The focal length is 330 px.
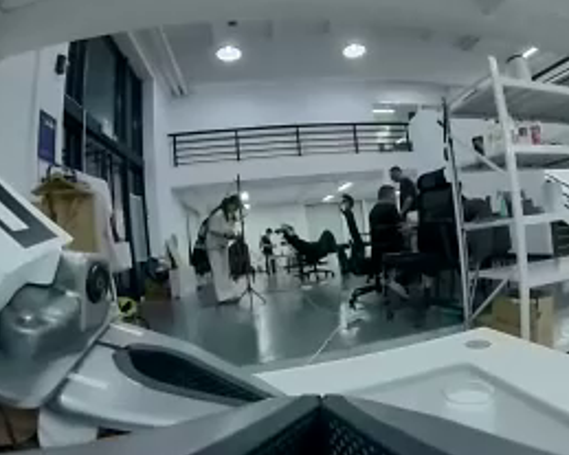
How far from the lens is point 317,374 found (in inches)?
23.83

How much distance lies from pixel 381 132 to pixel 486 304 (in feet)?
15.18

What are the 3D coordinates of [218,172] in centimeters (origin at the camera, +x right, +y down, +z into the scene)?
(-118.8, -98.6, 595.9)

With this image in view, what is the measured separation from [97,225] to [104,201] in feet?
0.95

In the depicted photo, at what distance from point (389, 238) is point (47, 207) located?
287.4 cm

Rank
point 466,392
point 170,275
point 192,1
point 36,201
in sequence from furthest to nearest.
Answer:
point 170,275
point 36,201
point 192,1
point 466,392

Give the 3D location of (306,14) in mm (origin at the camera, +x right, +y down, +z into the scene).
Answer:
(121, -1507, 2142)

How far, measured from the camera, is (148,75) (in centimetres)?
630.6

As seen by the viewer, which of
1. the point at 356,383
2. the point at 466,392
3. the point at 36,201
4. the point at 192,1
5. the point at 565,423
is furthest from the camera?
the point at 36,201

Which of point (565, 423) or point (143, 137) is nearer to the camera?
point (565, 423)

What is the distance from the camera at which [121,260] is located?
2942mm

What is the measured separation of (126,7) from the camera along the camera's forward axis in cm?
194.0

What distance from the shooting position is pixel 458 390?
0.40m

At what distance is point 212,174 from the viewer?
598.0cm

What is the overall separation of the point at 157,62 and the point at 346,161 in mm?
4257

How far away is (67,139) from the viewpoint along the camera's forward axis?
3.71 m

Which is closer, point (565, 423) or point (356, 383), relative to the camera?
point (565, 423)

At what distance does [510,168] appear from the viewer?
4.908 ft

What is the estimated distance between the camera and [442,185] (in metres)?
2.47

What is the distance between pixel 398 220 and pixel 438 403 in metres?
2.91

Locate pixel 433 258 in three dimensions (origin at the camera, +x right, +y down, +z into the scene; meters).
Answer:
(1.096, 0.222, 2.277)

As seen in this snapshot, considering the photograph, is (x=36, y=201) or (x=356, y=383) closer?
(x=356, y=383)

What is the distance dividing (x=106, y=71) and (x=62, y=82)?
2.50 meters
